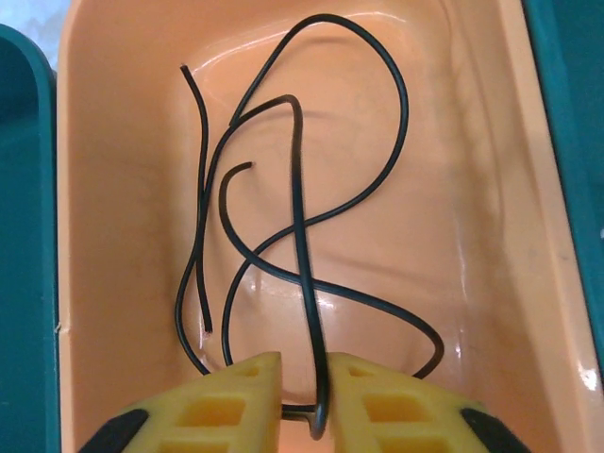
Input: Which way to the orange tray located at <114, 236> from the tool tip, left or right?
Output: Left
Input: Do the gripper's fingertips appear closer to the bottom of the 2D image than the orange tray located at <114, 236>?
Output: Yes
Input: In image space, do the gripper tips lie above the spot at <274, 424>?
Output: Yes
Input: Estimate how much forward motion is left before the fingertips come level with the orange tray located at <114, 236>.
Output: Roughly 7.1 cm
